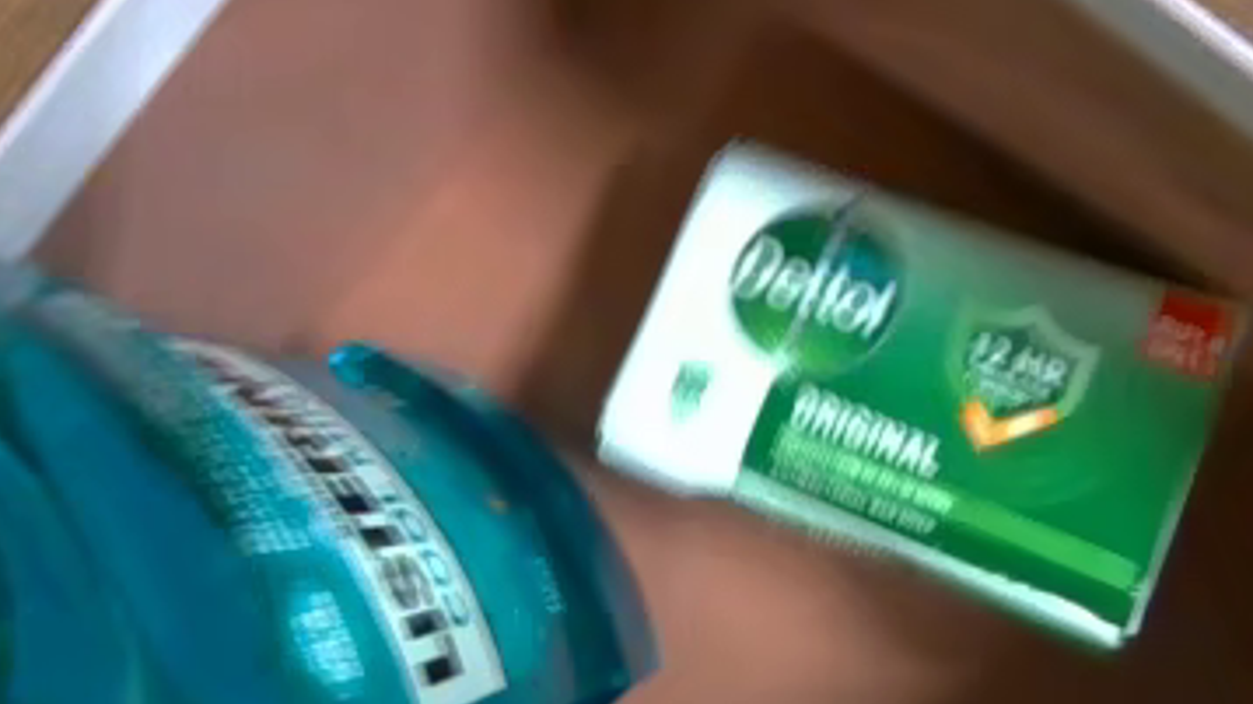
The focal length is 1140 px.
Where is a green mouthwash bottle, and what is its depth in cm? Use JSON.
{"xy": [113, 597], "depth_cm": 8.9}
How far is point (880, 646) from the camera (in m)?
0.211
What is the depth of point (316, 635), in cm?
10.6
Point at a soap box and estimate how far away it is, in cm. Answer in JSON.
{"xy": [915, 383], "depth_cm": 18.0}
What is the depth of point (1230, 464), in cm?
20.2
